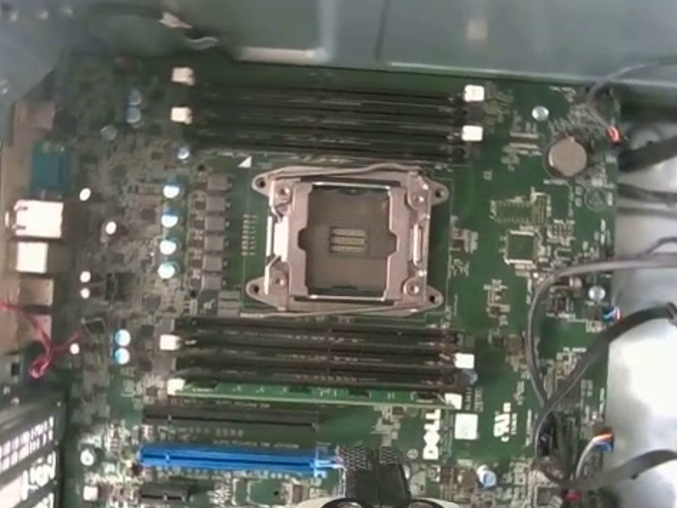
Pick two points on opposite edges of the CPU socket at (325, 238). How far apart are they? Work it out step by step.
Physical span: about 8.4 cm
Opposite edges: (267, 237), (428, 240)
Span in pixels = sqrt((428 - 267)^2 + (240 - 237)^2) = 161 px
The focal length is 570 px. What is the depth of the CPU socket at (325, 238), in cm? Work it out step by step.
Depth = focal length * physical span / span in pixels = 570 * 8.4 / 161 = 29.7 cm
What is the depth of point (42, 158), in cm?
28.8
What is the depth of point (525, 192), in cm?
30.3
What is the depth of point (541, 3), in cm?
22.0
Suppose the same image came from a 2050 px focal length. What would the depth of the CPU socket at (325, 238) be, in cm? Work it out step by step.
Depth = focal length * physical span / span in pixels = 2050 * 8.4 / 161 = 107.0 cm
